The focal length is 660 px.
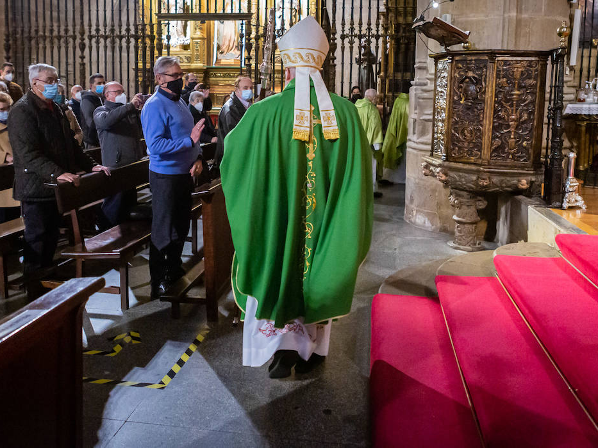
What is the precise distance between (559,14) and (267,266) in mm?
4633

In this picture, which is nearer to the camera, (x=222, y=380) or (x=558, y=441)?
(x=558, y=441)

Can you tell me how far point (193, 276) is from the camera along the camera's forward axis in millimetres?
4781

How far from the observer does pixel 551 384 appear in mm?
2717

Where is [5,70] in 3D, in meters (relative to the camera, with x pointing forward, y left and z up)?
(8.94, 4.04, 2.11)

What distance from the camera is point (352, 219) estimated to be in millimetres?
3255

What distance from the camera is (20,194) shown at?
185 inches

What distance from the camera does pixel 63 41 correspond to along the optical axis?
15605 mm

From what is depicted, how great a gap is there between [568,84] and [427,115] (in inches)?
59.5

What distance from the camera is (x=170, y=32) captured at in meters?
14.5

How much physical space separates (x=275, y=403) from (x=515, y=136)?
11.7ft

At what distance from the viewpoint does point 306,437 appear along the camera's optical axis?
2.87 m

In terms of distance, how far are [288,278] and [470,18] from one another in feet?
14.2

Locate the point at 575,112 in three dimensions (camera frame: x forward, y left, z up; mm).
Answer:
(6558, -2736, 1108)

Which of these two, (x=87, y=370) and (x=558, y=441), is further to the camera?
(x=87, y=370)

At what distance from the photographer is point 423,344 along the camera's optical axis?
11.6 ft

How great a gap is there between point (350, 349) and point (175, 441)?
54.7 inches

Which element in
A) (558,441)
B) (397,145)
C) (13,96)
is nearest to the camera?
(558,441)

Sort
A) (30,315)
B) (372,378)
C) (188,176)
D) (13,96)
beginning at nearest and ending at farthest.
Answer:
(30,315) < (372,378) < (188,176) < (13,96)

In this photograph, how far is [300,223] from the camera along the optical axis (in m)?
3.35

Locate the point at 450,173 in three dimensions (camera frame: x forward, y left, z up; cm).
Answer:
(602, -138, 47)

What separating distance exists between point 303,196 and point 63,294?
165 centimetres

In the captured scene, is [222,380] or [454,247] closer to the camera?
[222,380]
